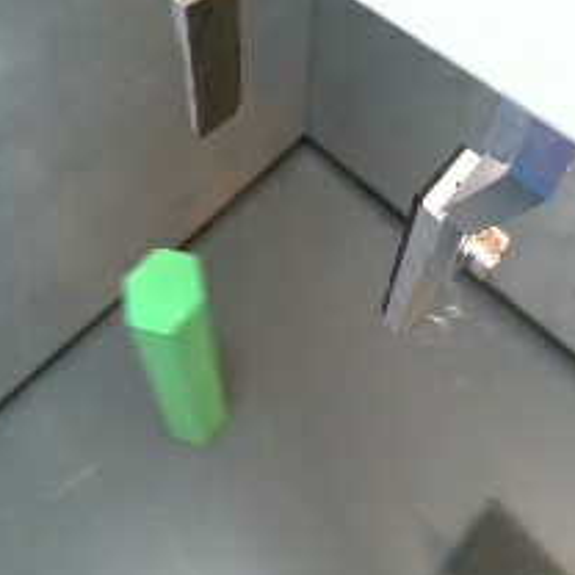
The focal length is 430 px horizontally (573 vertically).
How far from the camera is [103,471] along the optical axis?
26.8 centimetres

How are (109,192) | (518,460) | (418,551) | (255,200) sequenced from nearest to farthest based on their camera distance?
(418,551), (518,460), (109,192), (255,200)

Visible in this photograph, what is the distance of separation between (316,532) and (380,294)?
0.460 feet

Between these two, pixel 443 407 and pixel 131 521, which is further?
pixel 443 407

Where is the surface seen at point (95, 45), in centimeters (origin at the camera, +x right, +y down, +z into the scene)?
(-13.9, -13.1, 30.5)

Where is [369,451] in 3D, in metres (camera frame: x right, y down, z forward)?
(0.051, 0.078, 0.275)

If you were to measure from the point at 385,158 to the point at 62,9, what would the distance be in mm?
260

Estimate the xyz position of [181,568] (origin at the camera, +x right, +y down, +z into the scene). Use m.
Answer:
(-0.061, 0.120, 0.243)

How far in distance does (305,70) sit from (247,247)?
143 mm

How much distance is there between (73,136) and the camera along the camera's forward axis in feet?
0.982

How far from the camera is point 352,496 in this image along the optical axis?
26.2 cm

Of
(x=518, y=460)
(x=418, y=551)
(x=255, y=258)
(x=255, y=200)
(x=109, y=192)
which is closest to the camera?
(x=418, y=551)

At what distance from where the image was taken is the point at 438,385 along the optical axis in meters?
0.296

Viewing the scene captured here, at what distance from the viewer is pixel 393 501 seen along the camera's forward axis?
261mm

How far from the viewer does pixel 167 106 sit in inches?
13.17

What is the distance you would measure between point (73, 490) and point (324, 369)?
0.564ft

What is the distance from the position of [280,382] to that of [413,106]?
201 millimetres

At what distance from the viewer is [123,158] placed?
31.8 cm

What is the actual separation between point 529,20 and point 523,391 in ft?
0.894

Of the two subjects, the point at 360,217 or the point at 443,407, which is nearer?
the point at 443,407

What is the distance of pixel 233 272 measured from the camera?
13.45 inches

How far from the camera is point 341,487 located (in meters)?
0.265
